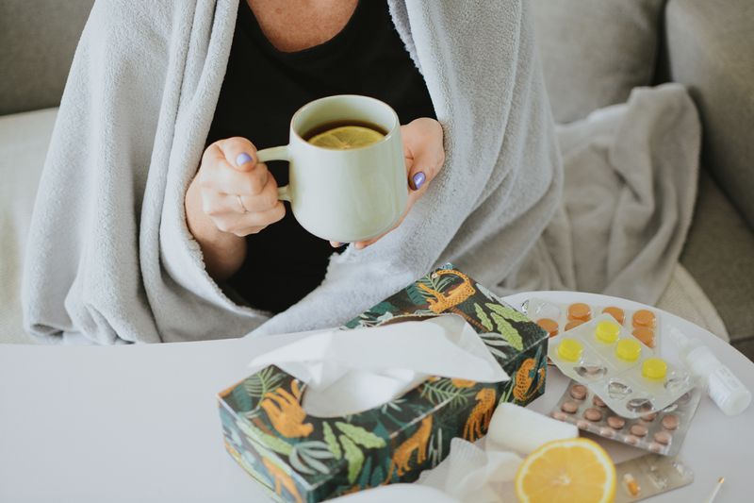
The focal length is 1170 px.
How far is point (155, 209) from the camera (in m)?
1.031
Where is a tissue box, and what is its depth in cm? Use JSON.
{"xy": [394, 423], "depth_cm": 77.3}
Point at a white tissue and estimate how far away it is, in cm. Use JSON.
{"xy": [375, 360], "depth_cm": 78.9}
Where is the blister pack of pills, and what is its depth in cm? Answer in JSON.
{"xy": [623, 427], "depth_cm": 82.5}
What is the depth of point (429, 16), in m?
1.009
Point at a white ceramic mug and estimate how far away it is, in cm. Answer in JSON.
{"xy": [345, 174], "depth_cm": 79.0}
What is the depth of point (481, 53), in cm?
106.0
